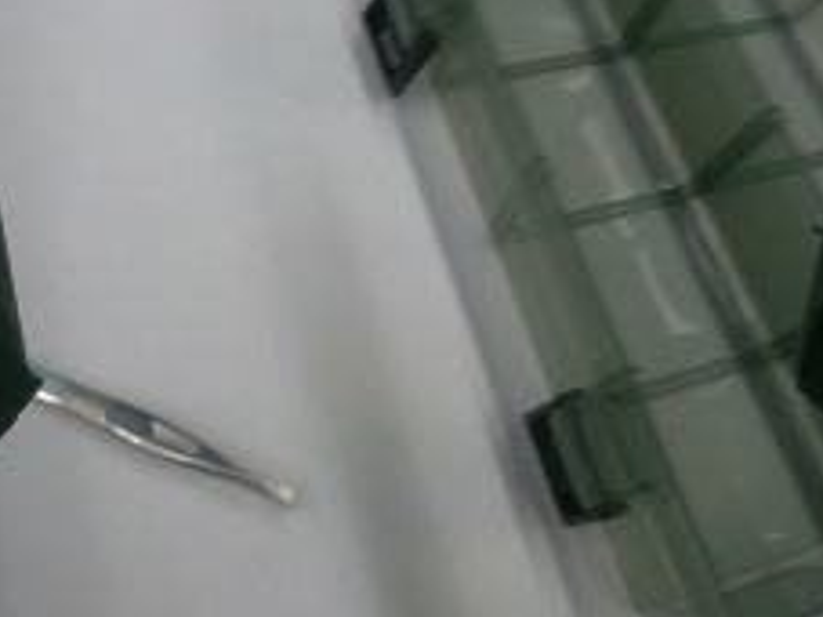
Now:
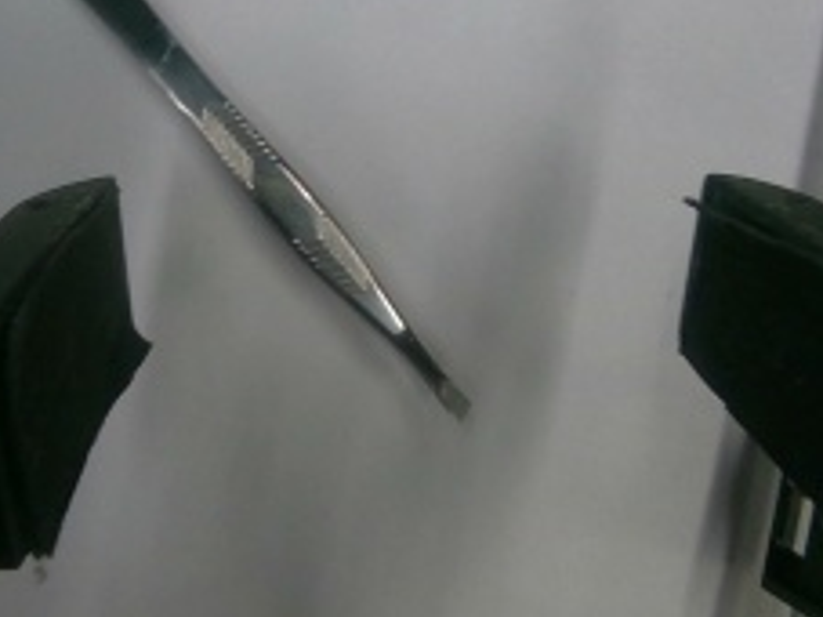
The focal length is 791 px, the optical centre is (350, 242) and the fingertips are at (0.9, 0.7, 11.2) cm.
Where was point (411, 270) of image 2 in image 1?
[228, 429]
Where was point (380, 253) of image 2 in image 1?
[203, 428]
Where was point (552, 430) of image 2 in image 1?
[371, 487]
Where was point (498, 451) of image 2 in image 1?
[335, 517]
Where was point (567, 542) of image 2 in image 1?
[420, 562]
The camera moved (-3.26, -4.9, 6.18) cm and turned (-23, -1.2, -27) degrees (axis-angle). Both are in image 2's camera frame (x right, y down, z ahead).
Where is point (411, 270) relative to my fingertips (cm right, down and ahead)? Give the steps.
Match in image 1: (228, 429)
Lens distortion: small
Without the rotation = (228, 429) rotated by (23, 1.2, 27) degrees = (247, 46)
Parallax in y = 46 - 270 = -224 px
Pixels from centre = 46 - 242 = -196 px
Depth = (focal length * move down - pixels from centre * move ahead) / parallax = (791 * (-4.9) - (-196) * 6.18) / (-224) = (-3875.9 - (-1211.28)) / (-224) = -2664.62 / (-224) = 11.9 cm
Right of the camera = (x - centre x) * depth / focal length = (411 - 350) * 11.9 / 791 = 0.9 cm
Down from the camera = (y - centre y) * depth / focal length = (270 - 242) * 11.9 / 791 = 0.4 cm
From the fingertips = (right, down, depth) - fingertips = (0.9, 0.4, 11.9) - (0.9, 0.7, 11.2) = (0.0, -0.3, 0.7) cm
Is that point where the fingertips would close? maybe
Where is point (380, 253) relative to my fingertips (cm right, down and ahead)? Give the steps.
Match in image 1: (203, 428)
Lens distortion: small
Without the rotation = (203, 428) rotated by (23, 1.2, 27) degrees = (225, 34)
Parallax in y = 34 - 253 = -219 px
Pixels from centre = 34 - 242 = -208 px
Depth = (focal length * move down - pixels from centre * move ahead) / parallax = (791 * (-4.9) - (-208) * 6.18) / (-219) = (-3875.9 - (-1285.44)) / (-219) = -2590.46 / (-219) = 11.8 cm
Right of the camera = (x - centre x) * depth / focal length = (380 - 350) * 11.8 / 791 = 0.4 cm
Down from the camera = (y - centre y) * depth / focal length = (253 - 242) * 11.8 / 791 = 0.2 cm
From the fingertips = (right, down, depth) - fingertips = (0.4, 0.2, 11.8) - (0.9, 0.7, 11.2) = (-0.5, -0.5, 0.6) cm
Is that point where the fingertips would close? maybe
